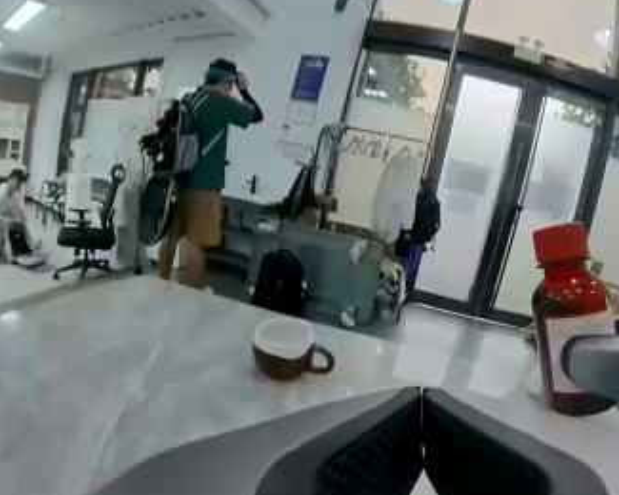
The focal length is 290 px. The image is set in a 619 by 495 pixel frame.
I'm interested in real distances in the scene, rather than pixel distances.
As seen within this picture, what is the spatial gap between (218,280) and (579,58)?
13.310 ft

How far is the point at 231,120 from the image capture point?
184.7 cm

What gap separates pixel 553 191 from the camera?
2.012 meters

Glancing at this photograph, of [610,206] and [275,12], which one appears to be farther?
[275,12]

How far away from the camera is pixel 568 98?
5.921 feet

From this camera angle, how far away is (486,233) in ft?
7.722

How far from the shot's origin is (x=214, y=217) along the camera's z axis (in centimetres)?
203.2

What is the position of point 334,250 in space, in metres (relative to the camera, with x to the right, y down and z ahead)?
(0.185, 0.022, 2.254)

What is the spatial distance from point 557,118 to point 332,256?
2.472 metres

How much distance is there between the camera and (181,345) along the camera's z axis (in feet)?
1.662

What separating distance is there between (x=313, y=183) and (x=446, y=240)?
136.5 cm

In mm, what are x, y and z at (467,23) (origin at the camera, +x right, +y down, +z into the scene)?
(1338, -2243, 2102)

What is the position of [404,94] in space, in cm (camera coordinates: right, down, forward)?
(82.6, -150.3, 250.0)

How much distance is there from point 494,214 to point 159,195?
2.680 metres

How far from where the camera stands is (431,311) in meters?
2.666

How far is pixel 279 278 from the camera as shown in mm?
2074

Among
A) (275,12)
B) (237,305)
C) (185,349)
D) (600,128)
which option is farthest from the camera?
(275,12)

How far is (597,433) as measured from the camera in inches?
10.48

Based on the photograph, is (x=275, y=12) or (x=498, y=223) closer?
(x=498, y=223)

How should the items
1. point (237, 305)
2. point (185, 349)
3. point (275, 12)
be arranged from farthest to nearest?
point (275, 12) > point (237, 305) > point (185, 349)

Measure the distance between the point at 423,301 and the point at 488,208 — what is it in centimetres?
114.9

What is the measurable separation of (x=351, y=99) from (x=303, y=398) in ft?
9.468
